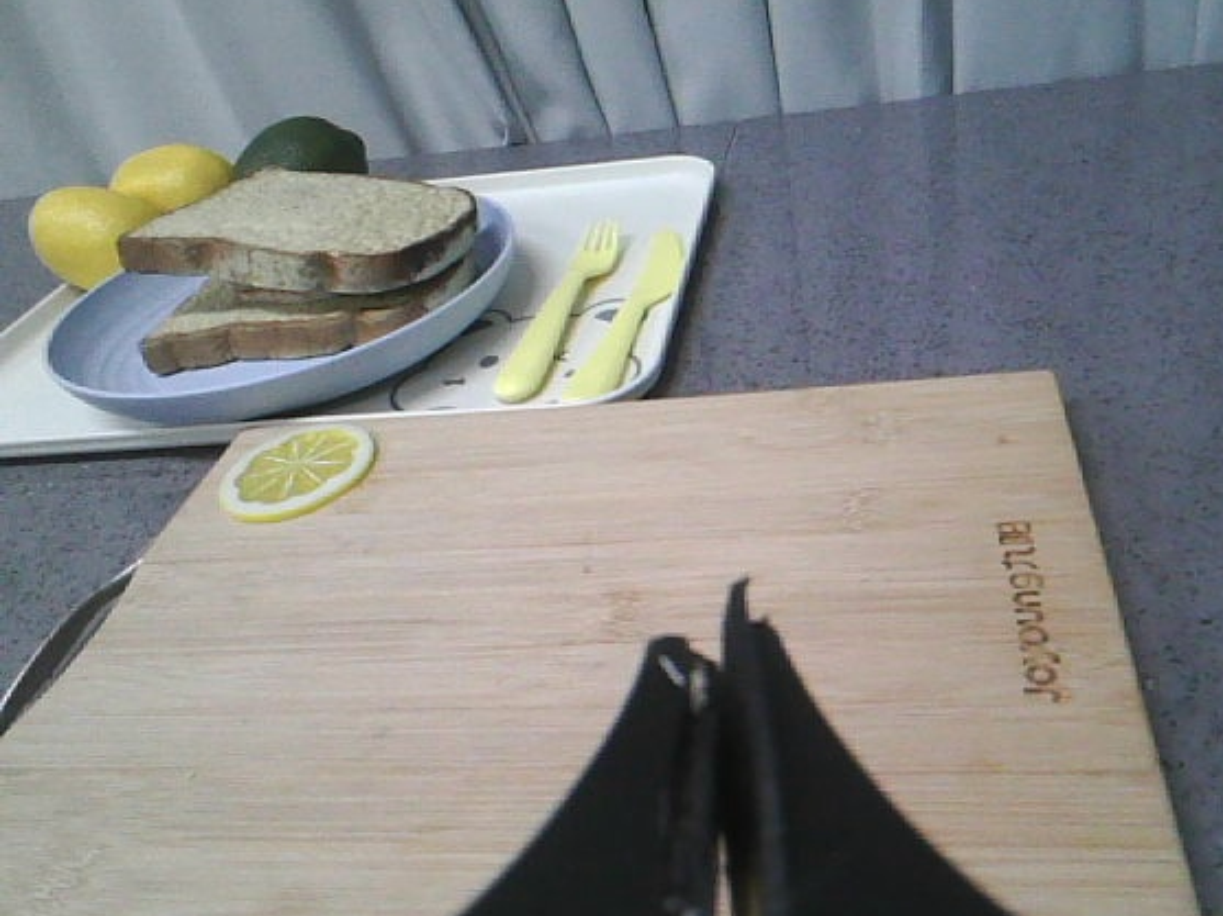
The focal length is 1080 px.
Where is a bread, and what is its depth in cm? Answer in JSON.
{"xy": [286, 229], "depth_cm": 50.0}
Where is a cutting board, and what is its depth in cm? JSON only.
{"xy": [330, 712], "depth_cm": 31.6}
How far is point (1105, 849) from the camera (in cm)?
24.4
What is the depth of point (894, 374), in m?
0.444
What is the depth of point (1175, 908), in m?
0.231
